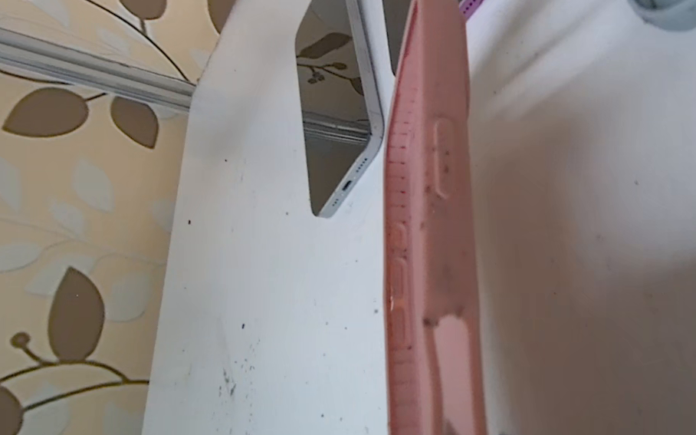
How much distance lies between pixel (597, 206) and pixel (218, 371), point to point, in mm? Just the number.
365
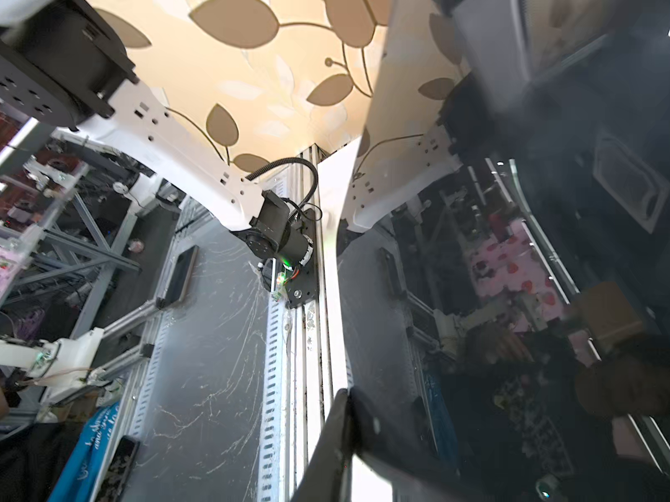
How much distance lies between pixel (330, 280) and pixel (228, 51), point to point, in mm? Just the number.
468
